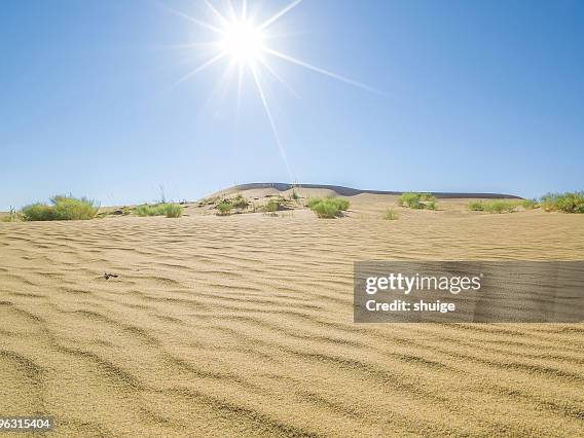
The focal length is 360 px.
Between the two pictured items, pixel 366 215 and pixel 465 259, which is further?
pixel 366 215

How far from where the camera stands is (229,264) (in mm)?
3605

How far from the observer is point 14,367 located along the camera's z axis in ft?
5.00

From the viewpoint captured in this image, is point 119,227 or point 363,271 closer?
point 363,271

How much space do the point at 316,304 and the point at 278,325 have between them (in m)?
0.43

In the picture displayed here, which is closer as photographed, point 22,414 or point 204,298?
point 22,414

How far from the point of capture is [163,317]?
2134 mm

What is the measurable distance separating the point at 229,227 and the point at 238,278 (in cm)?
391

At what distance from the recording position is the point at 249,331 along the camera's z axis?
1926mm

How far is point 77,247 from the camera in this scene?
4.39m

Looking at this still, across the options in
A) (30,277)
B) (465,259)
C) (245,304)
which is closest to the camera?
(245,304)

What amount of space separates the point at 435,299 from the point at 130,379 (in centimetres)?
196

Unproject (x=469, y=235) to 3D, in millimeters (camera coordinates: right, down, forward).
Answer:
(2849, 275, 5740)

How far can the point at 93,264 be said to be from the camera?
3499 millimetres

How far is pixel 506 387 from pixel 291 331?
99 cm

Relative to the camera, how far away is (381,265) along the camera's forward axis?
3.58 metres

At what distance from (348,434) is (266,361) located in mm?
550

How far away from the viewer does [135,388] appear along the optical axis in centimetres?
139

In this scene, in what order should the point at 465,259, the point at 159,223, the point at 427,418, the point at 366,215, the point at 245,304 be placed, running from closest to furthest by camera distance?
the point at 427,418 < the point at 245,304 < the point at 465,259 < the point at 159,223 < the point at 366,215

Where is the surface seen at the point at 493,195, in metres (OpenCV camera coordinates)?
(28.53, -3.26, 50.68)

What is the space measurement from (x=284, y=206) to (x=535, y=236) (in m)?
10.5

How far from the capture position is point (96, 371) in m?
1.51

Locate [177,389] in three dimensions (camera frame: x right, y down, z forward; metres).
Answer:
(-0.44, 0.65, 1.39)
